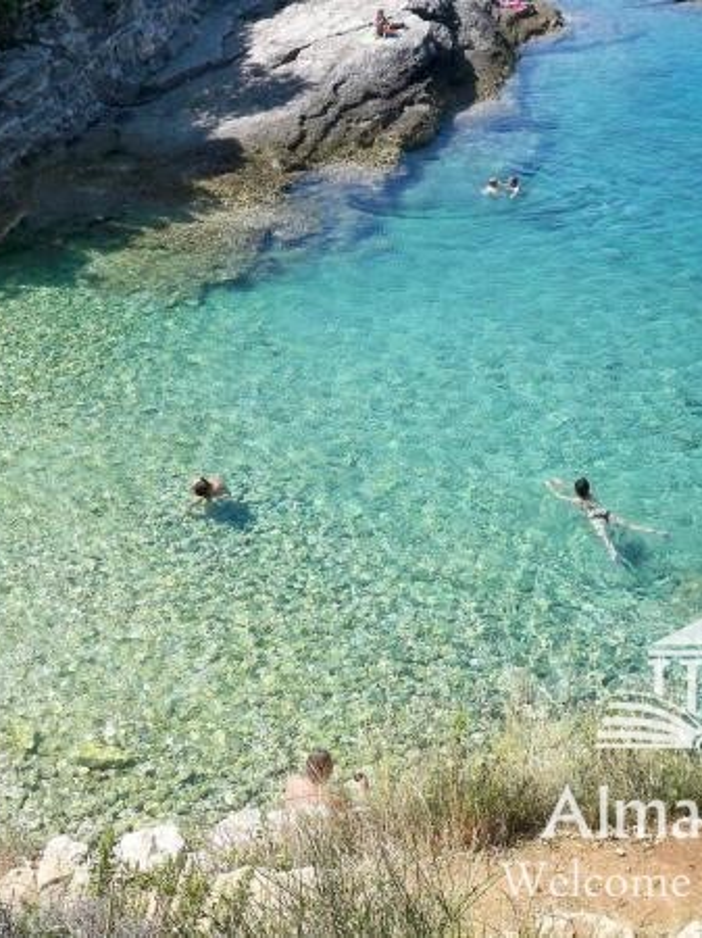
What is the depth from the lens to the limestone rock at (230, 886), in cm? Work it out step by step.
Edge pixels: (207, 903), (252, 866)
True size across the line of sight: about 40.5 cm
Size in the image = sqrt((252 - 207)^2 + (903 - 866)^2) = 58 px
Focal length: about 1110 px
Distance = focal length * true size / size in the image = 1110 * 40.5 / 58 = 775.1 cm
